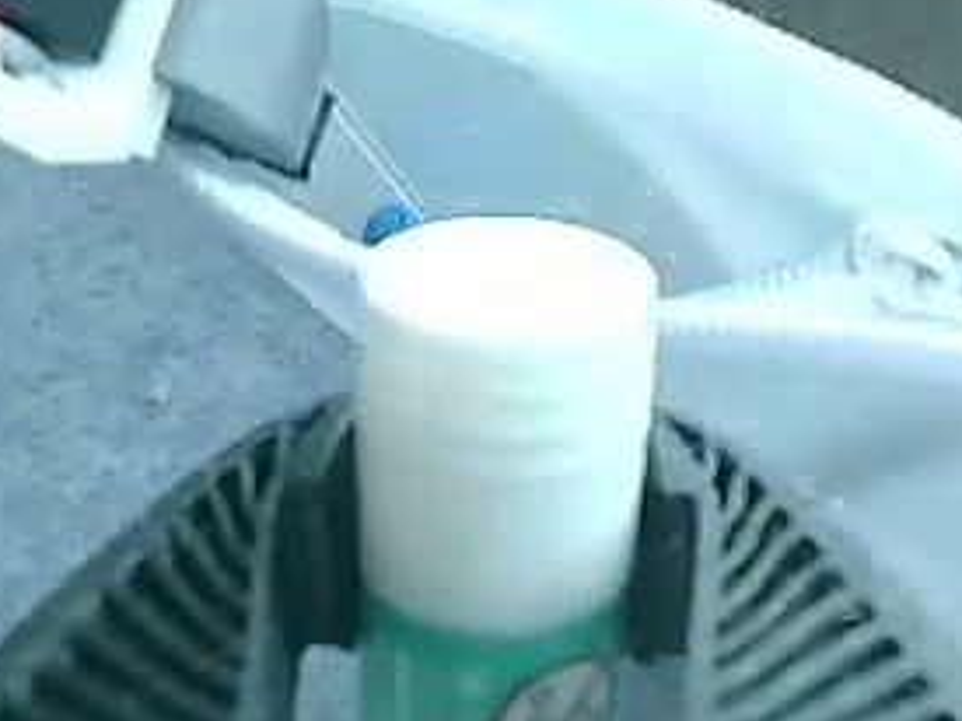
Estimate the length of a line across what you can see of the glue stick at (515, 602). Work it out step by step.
Physical span ≈ 1.9 cm
Opposite edges: (364, 592), (619, 609)
Span in the image = sqrt((619 - 364)^2 + (609 - 592)^2) = 256 px
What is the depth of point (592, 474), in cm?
10.9
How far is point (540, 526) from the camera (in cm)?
10.9
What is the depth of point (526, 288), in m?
0.11
